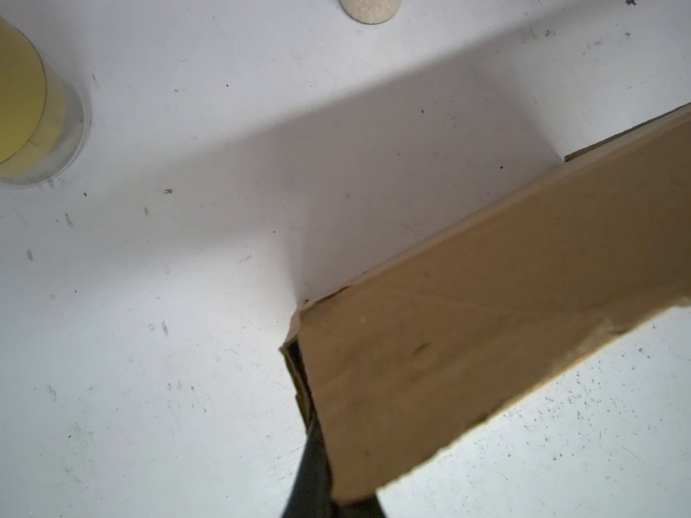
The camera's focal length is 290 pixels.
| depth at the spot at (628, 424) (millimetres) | 287 |
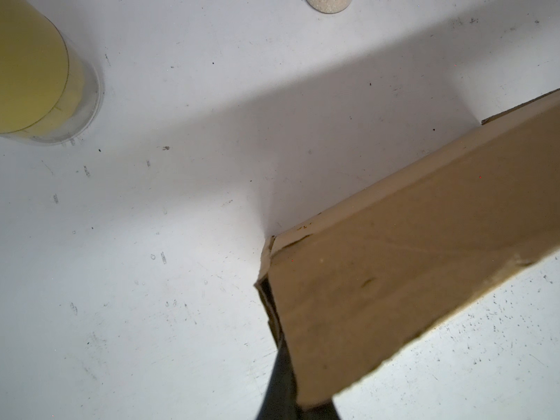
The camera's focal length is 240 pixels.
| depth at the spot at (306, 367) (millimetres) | 73 |
